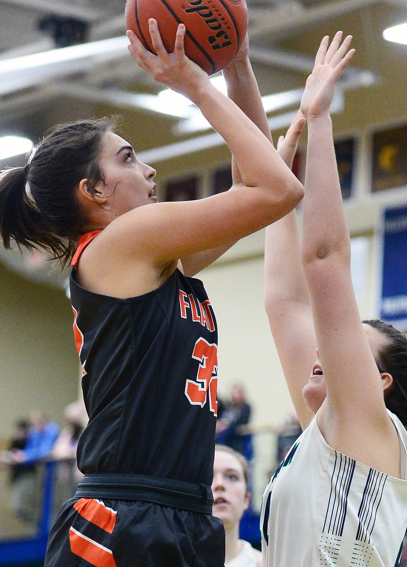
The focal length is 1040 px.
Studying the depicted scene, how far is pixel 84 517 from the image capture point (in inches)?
99.7

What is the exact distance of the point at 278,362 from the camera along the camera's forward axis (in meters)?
15.6

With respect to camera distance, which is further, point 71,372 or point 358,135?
point 71,372

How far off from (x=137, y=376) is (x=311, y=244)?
1.99 ft

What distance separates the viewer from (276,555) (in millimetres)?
2824

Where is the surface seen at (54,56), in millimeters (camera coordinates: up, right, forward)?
(2742, -1798, 12502)

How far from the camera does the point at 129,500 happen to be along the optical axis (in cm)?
251

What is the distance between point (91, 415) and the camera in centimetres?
263

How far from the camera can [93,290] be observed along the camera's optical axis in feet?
8.69

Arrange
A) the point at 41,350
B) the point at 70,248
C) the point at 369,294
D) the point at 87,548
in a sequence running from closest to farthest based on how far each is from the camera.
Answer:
1. the point at 87,548
2. the point at 70,248
3. the point at 369,294
4. the point at 41,350

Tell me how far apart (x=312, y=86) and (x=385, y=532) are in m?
1.23

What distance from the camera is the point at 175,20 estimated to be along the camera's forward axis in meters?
2.75

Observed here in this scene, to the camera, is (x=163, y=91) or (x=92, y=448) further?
(x=163, y=91)

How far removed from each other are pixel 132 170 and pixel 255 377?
1324 centimetres

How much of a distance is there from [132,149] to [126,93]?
12285 mm

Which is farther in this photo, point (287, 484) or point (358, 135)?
point (358, 135)

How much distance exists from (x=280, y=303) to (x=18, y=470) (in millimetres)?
12535

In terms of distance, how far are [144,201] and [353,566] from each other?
43.7 inches

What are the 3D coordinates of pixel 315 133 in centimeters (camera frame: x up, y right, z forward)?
(41, 31, 282)

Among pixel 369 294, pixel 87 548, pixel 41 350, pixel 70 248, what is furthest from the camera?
pixel 41 350

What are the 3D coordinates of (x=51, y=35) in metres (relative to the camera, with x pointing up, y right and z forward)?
(3.12, -1.91, 13.04)

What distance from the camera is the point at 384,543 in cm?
276

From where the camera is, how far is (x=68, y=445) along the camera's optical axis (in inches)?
580
